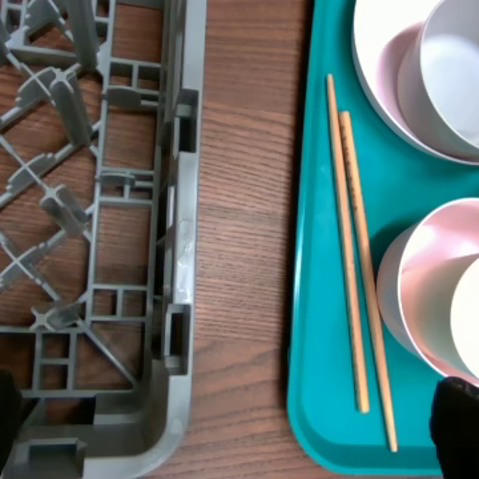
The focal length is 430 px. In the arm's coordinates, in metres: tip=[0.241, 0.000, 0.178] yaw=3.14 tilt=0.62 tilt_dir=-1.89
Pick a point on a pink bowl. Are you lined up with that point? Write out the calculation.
Pink bowl: at (473, 225)
Going straight down, the gripper lands at: (178, 347)
Gap right in the image ~ 0.206 m
Gap up in the image ~ 0.071 m
Image right, in the arm's axes = (cos(yaw), sin(yaw)) = (cos(3.14), sin(3.14)) = (-1.000, 0.002)
Image up, in the arm's axes = (-sin(yaw), cos(yaw)) = (-0.002, -1.000)
Move = gap right * image right + gap up * image up = 0.206 * (-1.000, 0.002) + 0.071 * (-0.002, -1.000) = (-0.206, -0.071) m
Target = tip + move = (0.241, 0.000) + (-0.206, -0.071) = (0.035, -0.071) m
Length of the move = sqrt((-0.206)**2 + (-0.071)**2) = 0.218 m
Lined up (within 0.02 m)? 0.218 >= 0.02, so no
